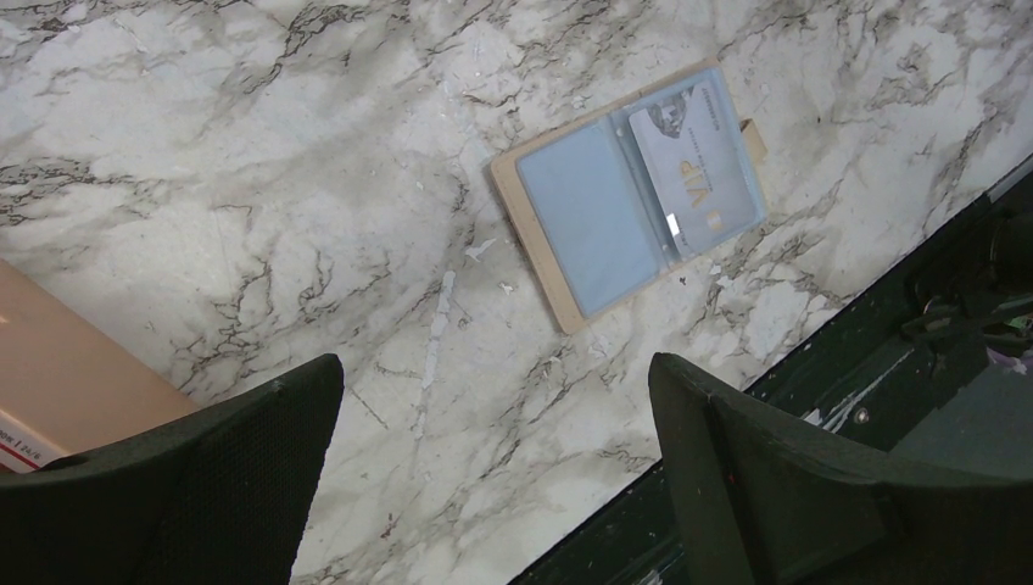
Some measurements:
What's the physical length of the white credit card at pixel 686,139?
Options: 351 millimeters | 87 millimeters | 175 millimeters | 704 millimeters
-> 87 millimeters
